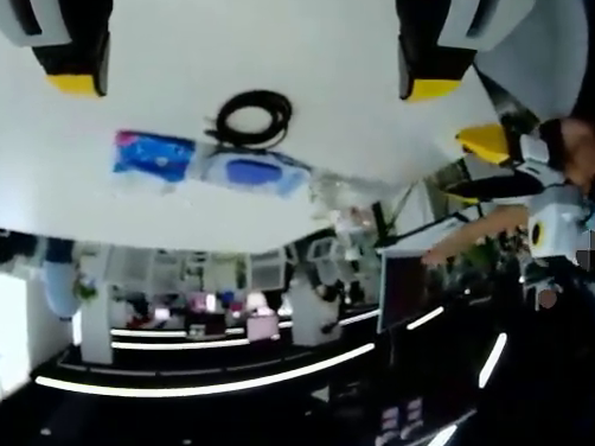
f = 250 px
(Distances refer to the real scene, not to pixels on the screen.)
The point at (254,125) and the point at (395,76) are 216 mm apart.
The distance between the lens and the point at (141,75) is 209 mm.
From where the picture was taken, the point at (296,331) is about 5425 mm away.
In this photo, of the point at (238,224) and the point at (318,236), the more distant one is the point at (318,236).
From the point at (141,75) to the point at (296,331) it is 5865 mm.
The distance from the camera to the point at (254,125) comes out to 345 mm.
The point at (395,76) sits 276 mm from the camera.
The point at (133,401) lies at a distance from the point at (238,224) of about 4083 mm.
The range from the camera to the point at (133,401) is 2572 mm.
